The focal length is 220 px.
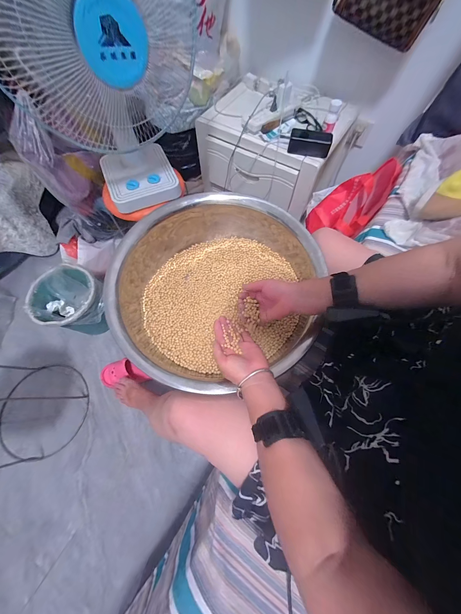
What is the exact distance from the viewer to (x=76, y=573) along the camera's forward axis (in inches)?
27.89

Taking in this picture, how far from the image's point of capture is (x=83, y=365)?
97.2 centimetres

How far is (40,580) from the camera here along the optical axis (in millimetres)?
697

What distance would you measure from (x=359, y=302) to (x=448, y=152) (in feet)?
2.07

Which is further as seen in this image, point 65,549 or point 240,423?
point 65,549

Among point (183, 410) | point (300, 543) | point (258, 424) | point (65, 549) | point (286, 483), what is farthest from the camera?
point (65, 549)

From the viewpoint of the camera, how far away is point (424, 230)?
510 mm

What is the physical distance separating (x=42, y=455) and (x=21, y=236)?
3.260 ft

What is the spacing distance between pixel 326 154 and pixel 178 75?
62.2 centimetres

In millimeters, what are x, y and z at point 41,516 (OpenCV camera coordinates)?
(-666, 736, 769)

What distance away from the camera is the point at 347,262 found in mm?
474

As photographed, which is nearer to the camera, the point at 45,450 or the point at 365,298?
the point at 365,298

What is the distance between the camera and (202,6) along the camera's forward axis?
759 millimetres

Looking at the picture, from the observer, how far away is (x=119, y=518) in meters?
0.76

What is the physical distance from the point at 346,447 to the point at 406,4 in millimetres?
1047

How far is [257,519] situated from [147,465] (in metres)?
0.67

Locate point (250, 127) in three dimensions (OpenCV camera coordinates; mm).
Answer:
(69, -631, 768)

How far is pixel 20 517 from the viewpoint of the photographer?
770mm

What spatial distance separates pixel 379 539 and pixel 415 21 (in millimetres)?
1115

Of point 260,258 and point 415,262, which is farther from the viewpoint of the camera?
point 260,258

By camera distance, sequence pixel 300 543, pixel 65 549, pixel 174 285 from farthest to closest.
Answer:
pixel 65 549, pixel 174 285, pixel 300 543

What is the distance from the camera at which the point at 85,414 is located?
0.88 metres

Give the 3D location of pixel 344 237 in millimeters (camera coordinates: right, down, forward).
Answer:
(264, -160, 505)
